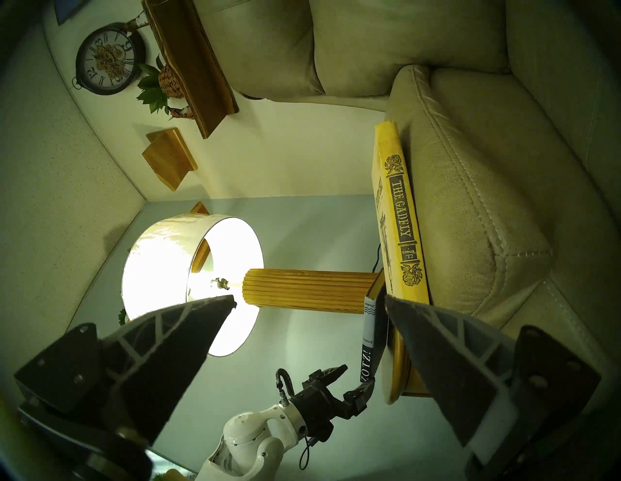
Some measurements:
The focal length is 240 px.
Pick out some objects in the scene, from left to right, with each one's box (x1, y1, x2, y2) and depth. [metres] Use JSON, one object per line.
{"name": "table lamp", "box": [122, 202, 377, 356], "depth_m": 0.686}
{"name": "green potted plant", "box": [137, 56, 189, 118], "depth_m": 0.890}
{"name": "wooden wall shelf", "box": [142, 127, 198, 191], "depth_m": 1.314}
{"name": "wooden wall shelf", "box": [190, 201, 210, 273], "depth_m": 1.402}
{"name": "yellow book", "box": [372, 121, 429, 304], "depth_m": 0.211}

